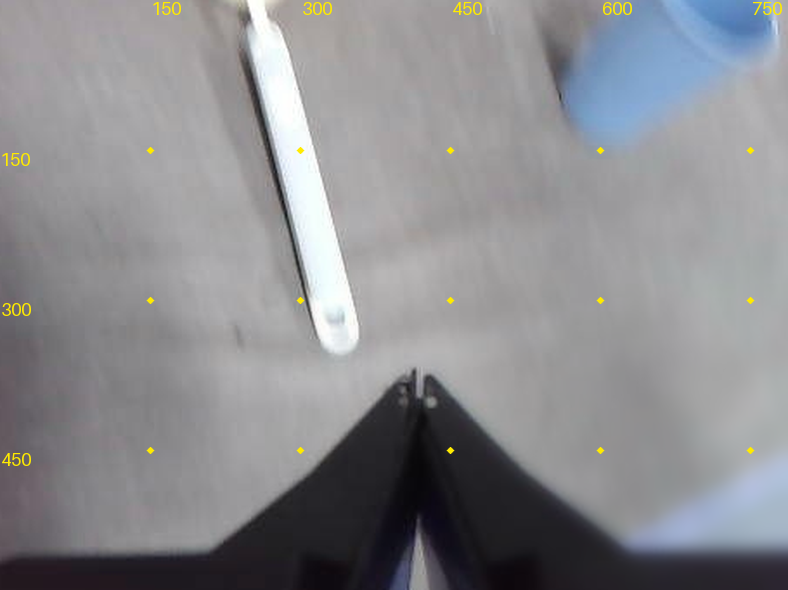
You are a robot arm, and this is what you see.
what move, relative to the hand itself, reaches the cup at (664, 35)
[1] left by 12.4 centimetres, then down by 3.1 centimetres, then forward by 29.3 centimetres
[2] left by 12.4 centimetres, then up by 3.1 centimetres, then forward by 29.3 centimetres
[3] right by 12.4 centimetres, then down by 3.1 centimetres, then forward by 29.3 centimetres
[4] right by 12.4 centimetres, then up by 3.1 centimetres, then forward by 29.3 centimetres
[4]
